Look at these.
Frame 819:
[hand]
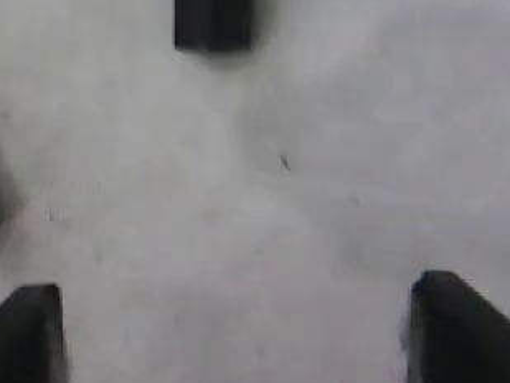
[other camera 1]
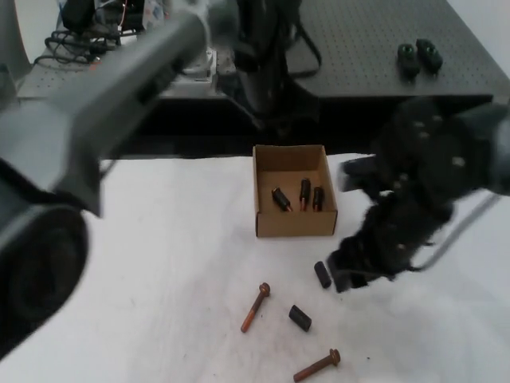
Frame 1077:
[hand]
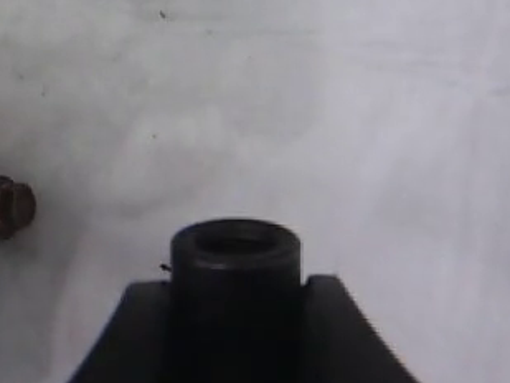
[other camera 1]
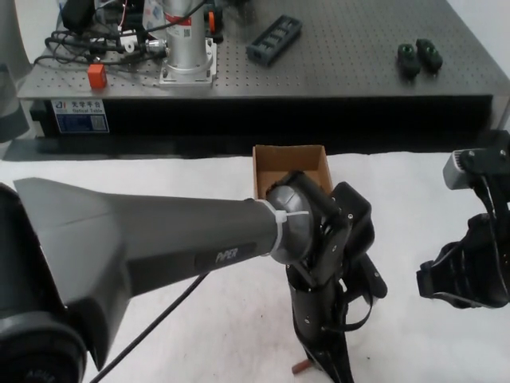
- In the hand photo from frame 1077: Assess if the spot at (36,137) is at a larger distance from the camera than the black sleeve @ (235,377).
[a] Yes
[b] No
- [a]
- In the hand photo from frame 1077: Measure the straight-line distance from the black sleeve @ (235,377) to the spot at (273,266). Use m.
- 0.015 m
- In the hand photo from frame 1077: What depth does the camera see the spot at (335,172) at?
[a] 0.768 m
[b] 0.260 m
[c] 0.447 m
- [b]
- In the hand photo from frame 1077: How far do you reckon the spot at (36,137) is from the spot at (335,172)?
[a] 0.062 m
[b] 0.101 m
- [b]
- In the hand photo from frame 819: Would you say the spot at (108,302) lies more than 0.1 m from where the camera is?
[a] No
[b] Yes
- [b]
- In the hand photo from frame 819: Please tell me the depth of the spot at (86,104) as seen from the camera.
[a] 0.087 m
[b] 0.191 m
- [b]
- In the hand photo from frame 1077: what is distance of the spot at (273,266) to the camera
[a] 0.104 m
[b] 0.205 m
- [a]
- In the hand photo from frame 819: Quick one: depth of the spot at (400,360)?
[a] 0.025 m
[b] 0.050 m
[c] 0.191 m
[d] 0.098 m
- [c]
